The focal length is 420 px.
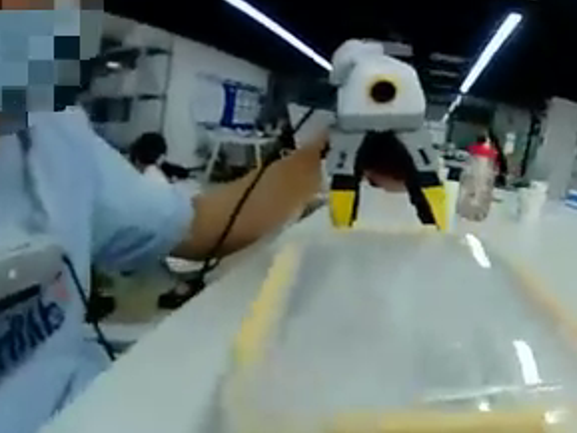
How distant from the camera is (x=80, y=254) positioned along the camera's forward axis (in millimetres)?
406

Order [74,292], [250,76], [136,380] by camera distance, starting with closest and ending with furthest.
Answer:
[136,380]
[74,292]
[250,76]

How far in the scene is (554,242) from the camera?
0.694 metres

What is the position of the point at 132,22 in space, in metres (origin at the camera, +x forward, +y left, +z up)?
(4.737, 2.173, 2.458)

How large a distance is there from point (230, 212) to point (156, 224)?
0.316ft

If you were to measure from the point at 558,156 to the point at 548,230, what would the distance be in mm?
5887

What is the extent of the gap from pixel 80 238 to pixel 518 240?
2.287 ft

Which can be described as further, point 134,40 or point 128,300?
point 134,40

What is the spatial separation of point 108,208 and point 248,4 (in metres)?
5.136

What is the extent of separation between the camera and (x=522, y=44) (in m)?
4.393

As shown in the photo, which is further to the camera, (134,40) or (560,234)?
(134,40)

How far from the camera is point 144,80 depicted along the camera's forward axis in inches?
200.31

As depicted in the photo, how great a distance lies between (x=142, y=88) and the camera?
5.072m

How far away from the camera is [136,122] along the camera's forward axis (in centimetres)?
507.5

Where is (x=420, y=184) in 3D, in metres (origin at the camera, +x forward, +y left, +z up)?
(0.333, -0.107, 0.027)

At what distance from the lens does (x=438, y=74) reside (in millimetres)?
5531

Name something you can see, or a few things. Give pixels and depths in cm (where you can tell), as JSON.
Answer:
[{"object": "box", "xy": [400, 322]}, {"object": "bottle", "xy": [474, 182], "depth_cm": 82.8}]

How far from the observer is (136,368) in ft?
0.840
